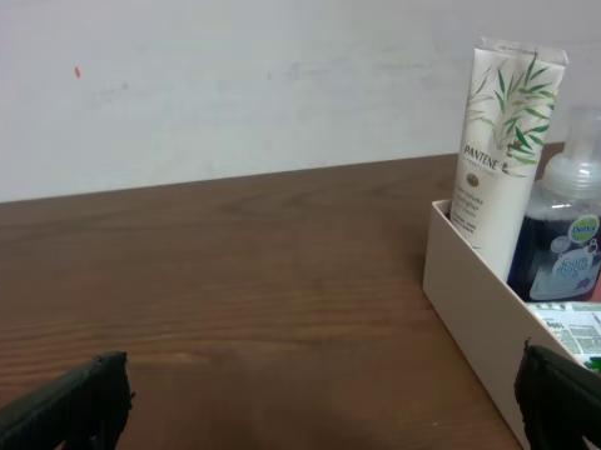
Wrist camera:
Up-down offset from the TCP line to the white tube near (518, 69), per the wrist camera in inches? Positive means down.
-2.0
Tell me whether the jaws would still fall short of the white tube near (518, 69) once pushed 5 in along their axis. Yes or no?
yes
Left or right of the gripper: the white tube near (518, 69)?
right
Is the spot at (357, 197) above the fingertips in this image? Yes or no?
yes
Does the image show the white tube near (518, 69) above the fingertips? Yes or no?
yes
